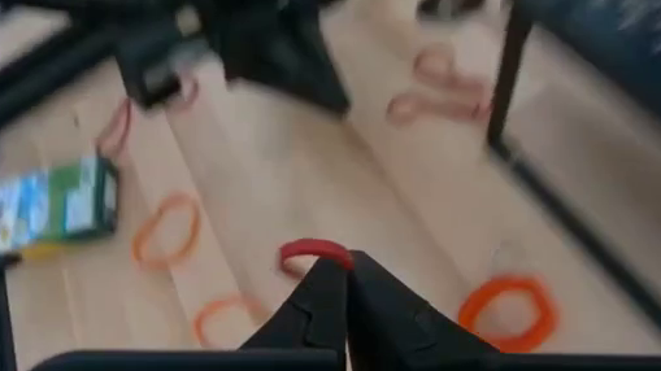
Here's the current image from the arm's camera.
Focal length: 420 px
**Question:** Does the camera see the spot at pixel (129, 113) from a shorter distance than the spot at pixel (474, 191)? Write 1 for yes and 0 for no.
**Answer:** 0

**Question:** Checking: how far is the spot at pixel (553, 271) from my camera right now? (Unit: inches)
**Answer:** ~10.4 inches

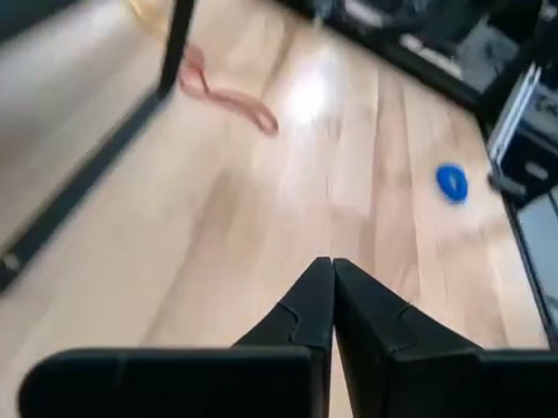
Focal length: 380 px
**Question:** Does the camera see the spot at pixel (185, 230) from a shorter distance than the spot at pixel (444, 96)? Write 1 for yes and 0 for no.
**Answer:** 1

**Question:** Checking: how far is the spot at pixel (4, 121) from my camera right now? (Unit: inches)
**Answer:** ~9.7 inches

